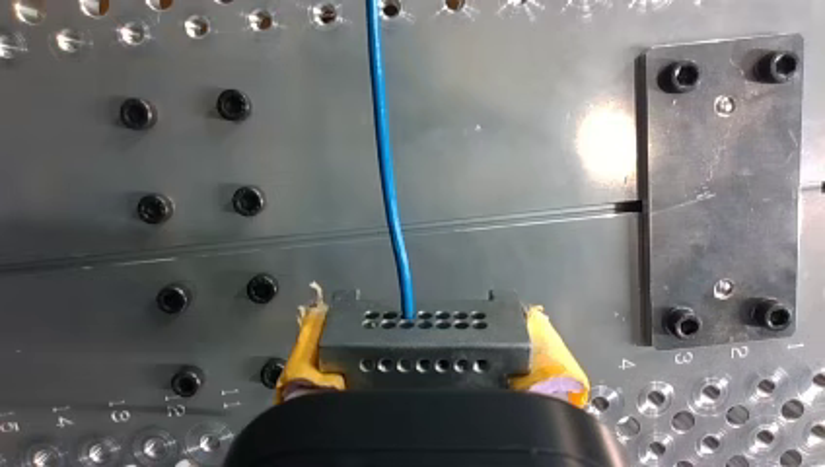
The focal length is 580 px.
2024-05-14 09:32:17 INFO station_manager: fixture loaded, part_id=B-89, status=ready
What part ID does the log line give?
B-89

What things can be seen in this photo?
A blue cable, a grey connector with rows of holes, yellow-wrapped gripper fingers, black bolts and a dark plate bolted to a metal surface with holes.

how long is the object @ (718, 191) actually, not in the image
close to 0.100 meters

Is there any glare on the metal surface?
Yes, one bright spot

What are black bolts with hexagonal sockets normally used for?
Fastening parts together

